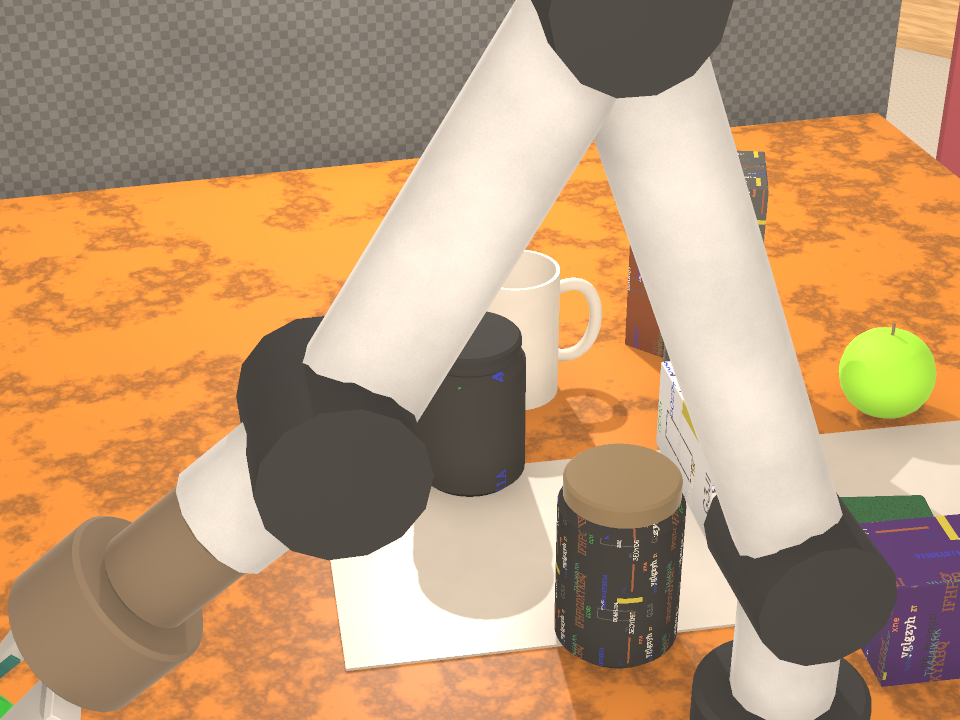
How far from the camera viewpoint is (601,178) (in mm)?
1627

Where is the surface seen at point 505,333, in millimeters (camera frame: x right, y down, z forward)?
(18, -19, 1106)

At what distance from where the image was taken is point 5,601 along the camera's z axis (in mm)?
1038

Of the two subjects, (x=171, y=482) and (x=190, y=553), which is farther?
(x=171, y=482)

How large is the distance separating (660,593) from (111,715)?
0.337 metres

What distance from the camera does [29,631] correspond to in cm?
73.2

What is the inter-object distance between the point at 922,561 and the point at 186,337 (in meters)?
0.666

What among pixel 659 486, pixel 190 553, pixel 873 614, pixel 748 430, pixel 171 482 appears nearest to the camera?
pixel 190 553

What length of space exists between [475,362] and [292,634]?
22.0 centimetres

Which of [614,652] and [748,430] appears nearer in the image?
[748,430]

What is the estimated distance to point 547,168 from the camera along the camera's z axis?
66.8 cm

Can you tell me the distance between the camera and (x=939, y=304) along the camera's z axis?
1387 millimetres

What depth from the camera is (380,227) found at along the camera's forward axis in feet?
2.277

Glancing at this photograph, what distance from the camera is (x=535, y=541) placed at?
108.9 cm

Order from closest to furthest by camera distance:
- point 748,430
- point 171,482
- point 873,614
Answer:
point 748,430
point 873,614
point 171,482

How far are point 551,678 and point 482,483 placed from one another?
0.628 feet

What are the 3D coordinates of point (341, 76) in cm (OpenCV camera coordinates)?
(-14.2, -29.0, 161.0)

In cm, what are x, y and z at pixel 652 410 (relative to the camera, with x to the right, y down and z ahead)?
(13.6, 4.0, 123.8)

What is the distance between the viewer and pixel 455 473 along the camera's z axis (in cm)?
111.9

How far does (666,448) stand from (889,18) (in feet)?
2.549

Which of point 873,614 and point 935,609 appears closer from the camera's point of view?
point 873,614

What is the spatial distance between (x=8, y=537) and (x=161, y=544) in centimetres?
42.1

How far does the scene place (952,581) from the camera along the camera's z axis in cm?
92.9
